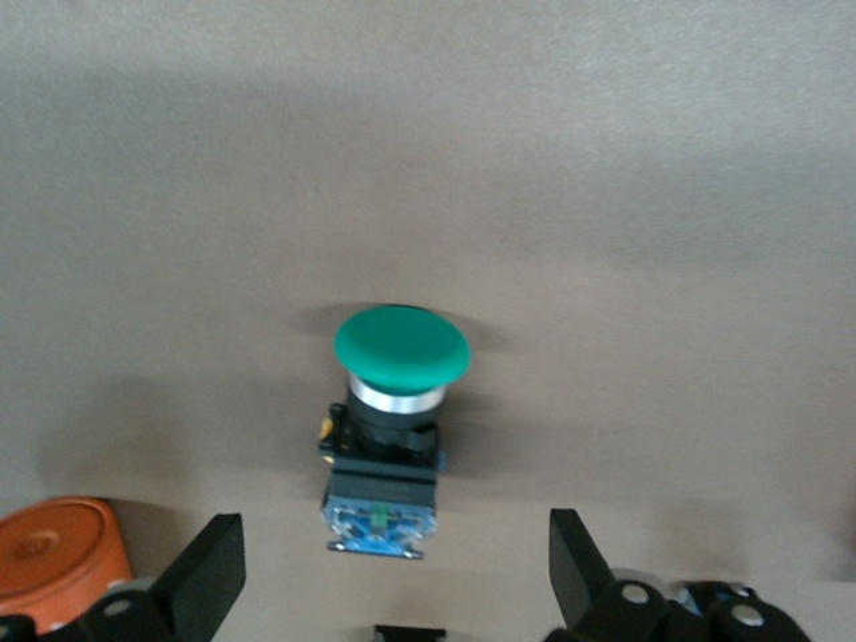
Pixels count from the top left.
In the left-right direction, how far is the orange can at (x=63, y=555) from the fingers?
That's 11.3 cm to the left.
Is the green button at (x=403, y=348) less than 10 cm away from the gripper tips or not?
yes
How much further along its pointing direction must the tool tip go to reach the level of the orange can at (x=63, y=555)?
Approximately 0.6 cm.
